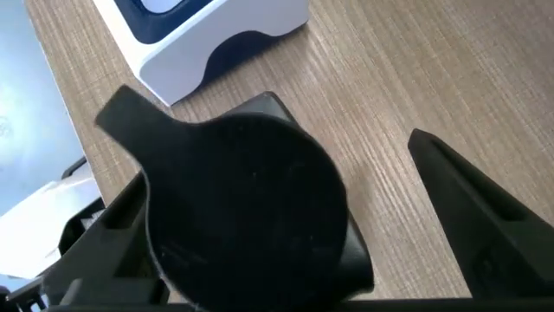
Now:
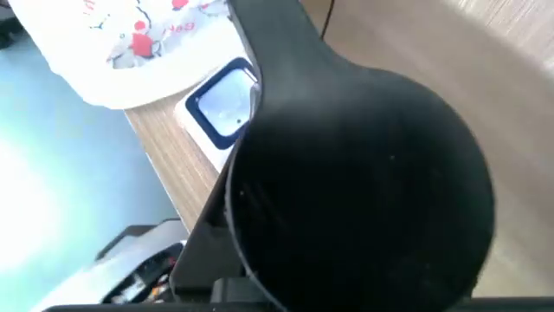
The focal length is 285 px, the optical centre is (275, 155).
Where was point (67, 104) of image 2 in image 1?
out of view
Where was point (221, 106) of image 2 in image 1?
out of view
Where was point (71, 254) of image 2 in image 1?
[46, 162]
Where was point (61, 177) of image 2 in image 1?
[31, 74]
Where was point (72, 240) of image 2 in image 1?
[46, 147]
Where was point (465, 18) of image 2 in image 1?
out of view
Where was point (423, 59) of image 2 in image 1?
out of view
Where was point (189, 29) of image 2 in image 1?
out of view
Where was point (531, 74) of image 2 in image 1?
out of view
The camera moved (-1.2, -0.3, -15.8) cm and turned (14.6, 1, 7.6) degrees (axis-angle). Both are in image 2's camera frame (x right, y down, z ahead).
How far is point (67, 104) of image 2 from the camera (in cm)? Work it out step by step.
Same point in image 1: out of view, so can't triangulate
Depth by eye ≈ 132.8 cm
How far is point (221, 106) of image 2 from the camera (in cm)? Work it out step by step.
Same point in image 1: out of view, so can't triangulate
Depth by eye ≈ 31.7 cm
